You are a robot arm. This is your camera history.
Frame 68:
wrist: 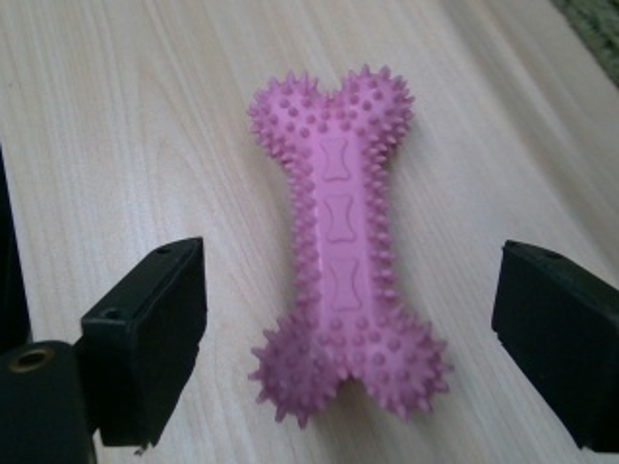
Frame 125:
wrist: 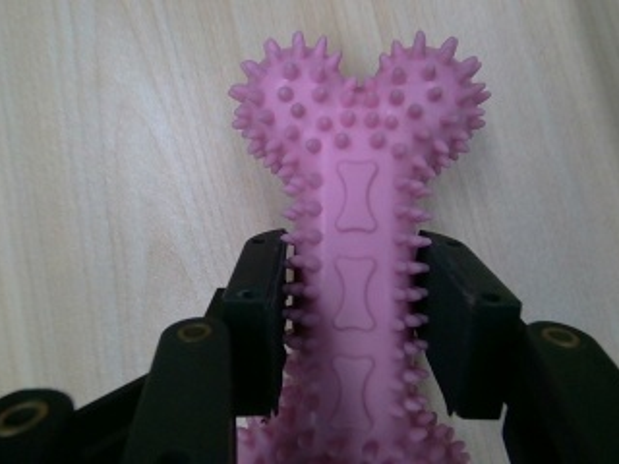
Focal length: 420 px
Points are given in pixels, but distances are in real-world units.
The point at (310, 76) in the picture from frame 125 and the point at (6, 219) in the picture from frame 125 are 10.9 cm apart.
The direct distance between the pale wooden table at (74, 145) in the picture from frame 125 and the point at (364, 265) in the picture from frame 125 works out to 10.2 cm.
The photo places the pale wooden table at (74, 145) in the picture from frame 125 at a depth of 12.7 cm.
